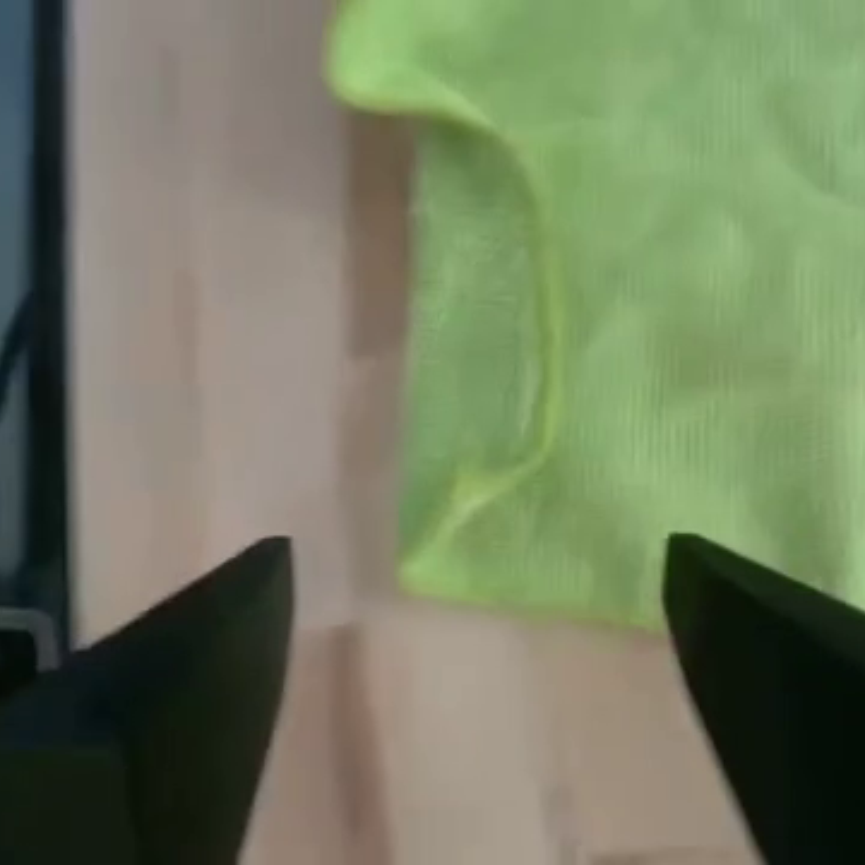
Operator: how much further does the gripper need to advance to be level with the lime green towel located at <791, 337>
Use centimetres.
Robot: 6.7 cm
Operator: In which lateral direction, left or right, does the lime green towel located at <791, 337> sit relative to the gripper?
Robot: right
